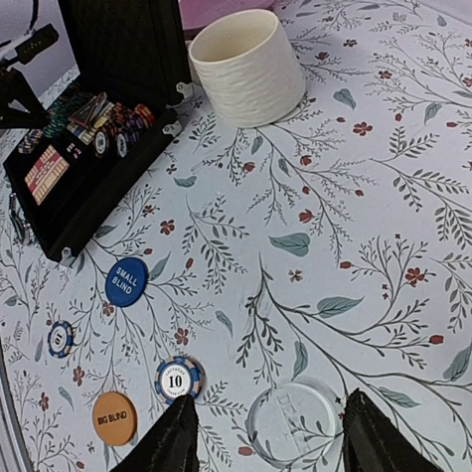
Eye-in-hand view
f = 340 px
- Is the mug left or right of the gripper, and by how much? No need to be exact.
- left by 19 millimetres
- How far forward must the end effector still travel before its fingertips come level with the mug? No need to be exact.
- 230 millimetres
- How much up-down offset separates the mug from the TCP's approach line in the tool frame? No need to be exact.
- up by 112 millimetres
